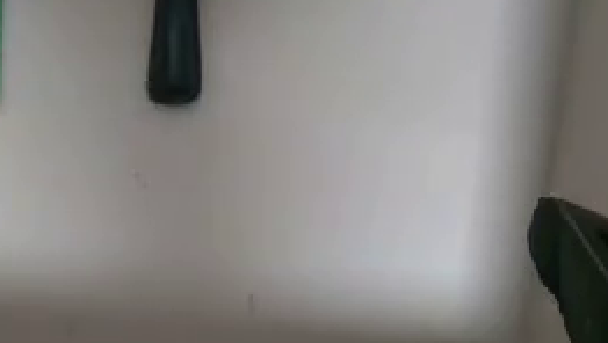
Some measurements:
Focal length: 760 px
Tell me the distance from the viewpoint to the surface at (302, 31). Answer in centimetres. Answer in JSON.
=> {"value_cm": 32.6}
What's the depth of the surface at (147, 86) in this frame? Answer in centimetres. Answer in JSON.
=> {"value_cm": 30.9}
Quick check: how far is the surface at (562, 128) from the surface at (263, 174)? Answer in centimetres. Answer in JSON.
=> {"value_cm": 12.7}
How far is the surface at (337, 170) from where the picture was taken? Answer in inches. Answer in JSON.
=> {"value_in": 13.1}
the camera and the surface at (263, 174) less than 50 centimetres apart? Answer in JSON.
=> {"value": true}
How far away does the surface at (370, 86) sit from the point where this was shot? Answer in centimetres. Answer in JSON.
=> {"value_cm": 33.3}
